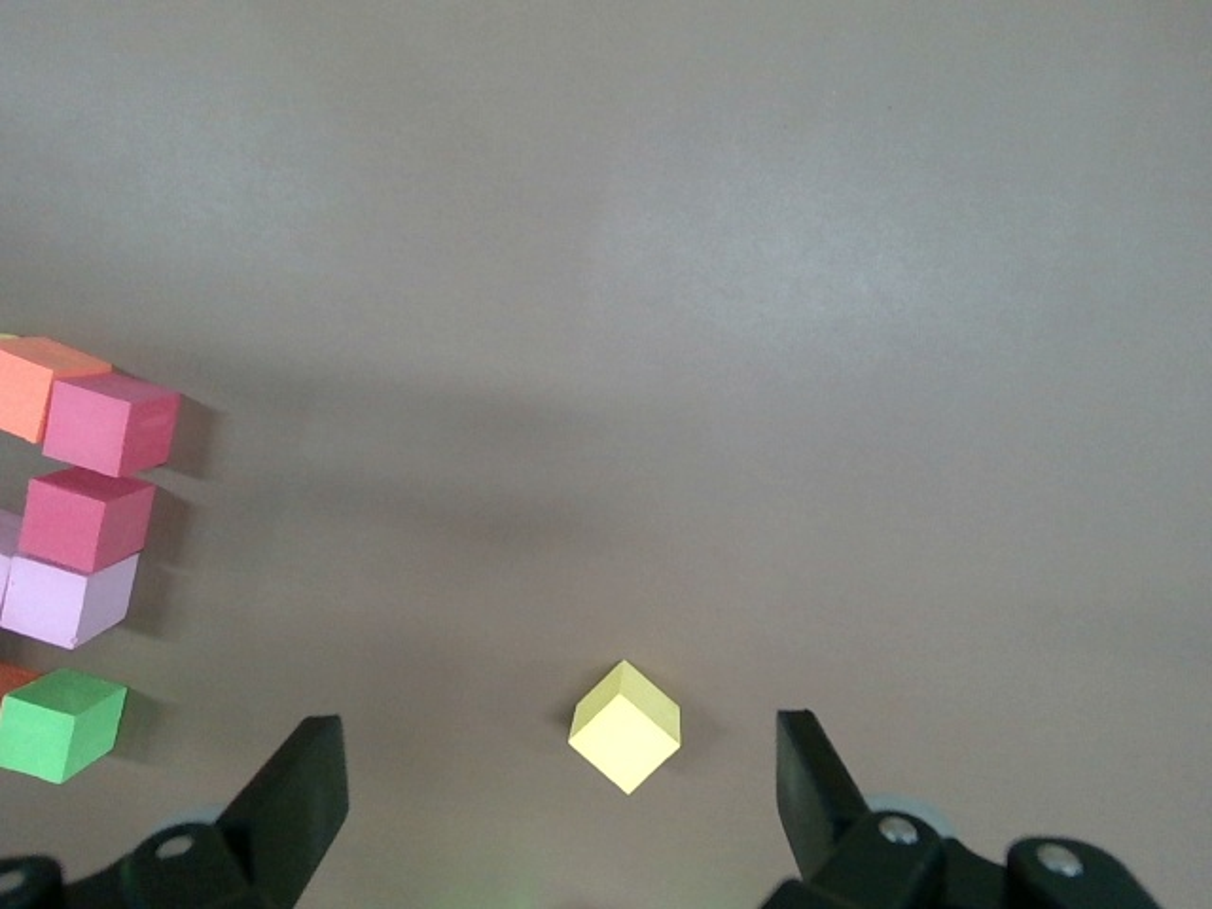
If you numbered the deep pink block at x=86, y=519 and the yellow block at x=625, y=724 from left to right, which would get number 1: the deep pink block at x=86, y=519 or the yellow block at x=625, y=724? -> the deep pink block
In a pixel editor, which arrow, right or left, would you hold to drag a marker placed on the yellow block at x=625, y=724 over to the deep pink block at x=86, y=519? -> left
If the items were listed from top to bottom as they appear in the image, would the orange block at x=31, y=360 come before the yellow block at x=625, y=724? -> yes
